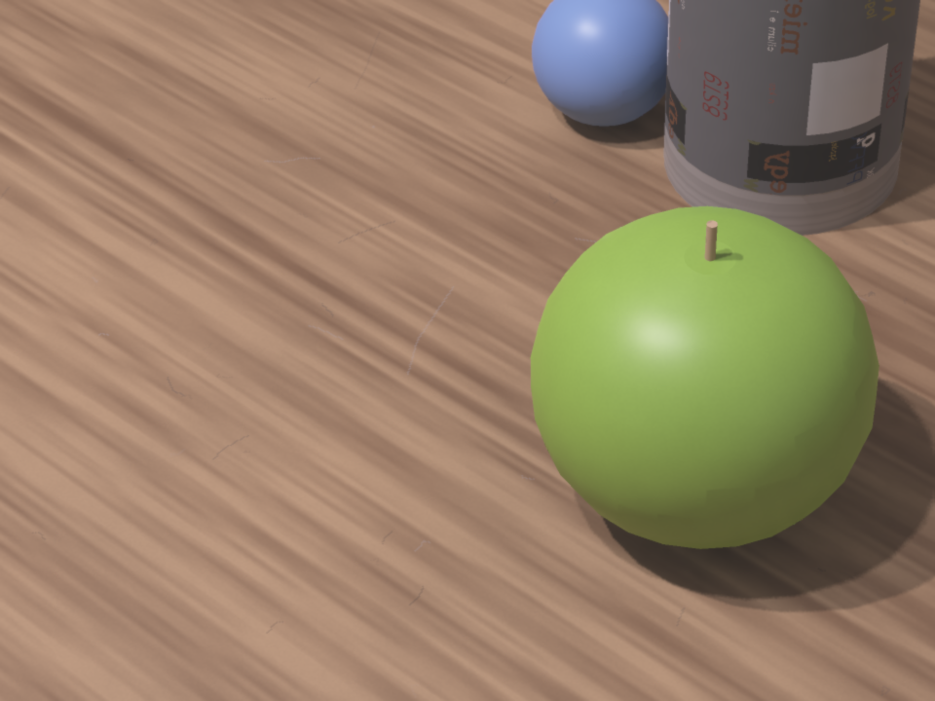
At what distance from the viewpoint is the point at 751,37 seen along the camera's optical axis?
619mm

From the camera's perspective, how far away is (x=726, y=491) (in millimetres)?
536

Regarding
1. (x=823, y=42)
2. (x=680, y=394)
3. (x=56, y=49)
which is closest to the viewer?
(x=680, y=394)

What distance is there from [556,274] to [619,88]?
0.199 feet

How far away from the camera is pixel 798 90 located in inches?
24.69

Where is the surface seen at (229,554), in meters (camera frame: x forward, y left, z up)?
(0.583, 0.059, -0.051)

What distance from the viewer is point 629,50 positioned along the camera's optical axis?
2.201ft

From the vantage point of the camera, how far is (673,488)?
537mm

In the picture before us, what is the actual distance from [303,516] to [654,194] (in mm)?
155

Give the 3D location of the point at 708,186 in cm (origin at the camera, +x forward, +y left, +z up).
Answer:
(66.2, -6.8, 4.6)

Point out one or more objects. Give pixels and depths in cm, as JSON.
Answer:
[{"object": "ball", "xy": [602, 58], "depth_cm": 67.0}]

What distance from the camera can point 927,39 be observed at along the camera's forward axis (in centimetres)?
72.7

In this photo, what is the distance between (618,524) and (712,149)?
0.137 meters

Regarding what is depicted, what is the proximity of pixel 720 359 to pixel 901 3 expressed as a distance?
0.144 metres

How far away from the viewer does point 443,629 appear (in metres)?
0.564

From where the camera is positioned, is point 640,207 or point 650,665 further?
point 640,207

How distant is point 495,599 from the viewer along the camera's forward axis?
0.570 metres

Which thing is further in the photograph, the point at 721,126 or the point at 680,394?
the point at 721,126
